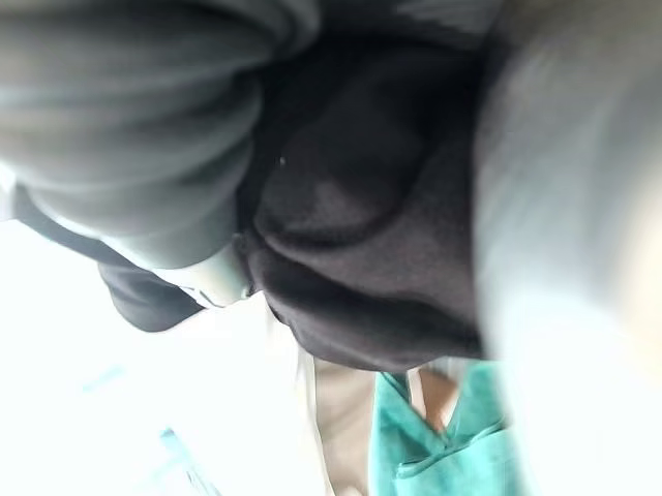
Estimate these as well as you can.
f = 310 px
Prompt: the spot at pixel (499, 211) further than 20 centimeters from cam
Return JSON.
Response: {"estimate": false}

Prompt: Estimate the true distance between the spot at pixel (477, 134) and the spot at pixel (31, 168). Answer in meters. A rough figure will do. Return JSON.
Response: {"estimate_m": 0.09}

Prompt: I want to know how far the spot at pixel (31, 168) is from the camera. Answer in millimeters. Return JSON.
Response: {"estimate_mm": 57}

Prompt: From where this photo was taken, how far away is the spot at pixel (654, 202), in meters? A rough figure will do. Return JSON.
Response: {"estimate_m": 0.06}

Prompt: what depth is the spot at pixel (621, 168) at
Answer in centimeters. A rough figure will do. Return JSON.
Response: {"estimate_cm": 6}

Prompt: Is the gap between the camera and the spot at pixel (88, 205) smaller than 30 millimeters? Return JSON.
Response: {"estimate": false}

